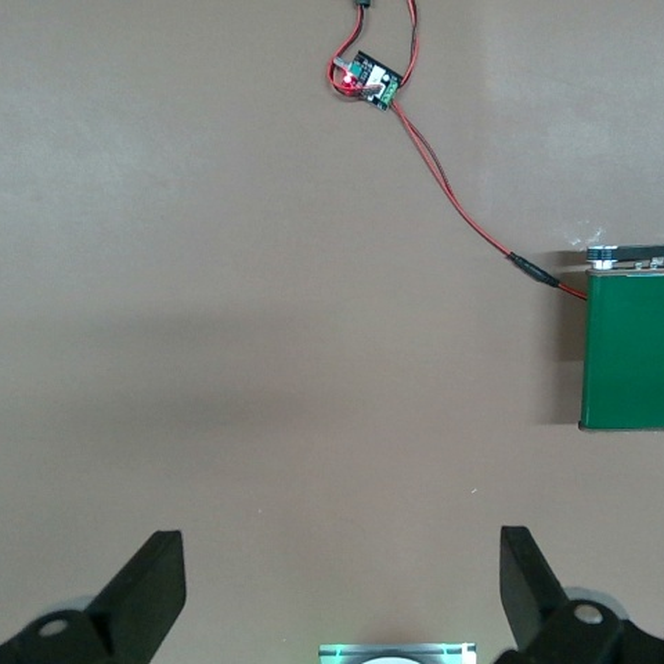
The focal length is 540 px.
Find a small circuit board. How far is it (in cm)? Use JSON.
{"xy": [367, 69], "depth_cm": 50.4}
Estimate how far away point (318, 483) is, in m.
0.61
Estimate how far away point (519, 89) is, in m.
0.51
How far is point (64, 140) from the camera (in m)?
0.53
